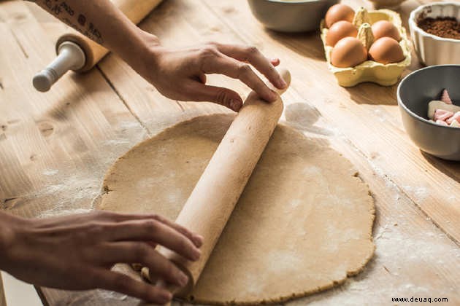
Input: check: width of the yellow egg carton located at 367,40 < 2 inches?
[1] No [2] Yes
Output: 1
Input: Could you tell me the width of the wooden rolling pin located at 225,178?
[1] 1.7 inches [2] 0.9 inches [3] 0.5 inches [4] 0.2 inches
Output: 1
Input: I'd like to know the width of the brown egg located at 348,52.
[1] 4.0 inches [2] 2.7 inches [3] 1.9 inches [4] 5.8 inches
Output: 3
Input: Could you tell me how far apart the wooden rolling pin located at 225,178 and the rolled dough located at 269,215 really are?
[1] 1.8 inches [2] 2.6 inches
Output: 2
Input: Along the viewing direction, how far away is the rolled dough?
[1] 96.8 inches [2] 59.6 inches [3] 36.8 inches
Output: 3
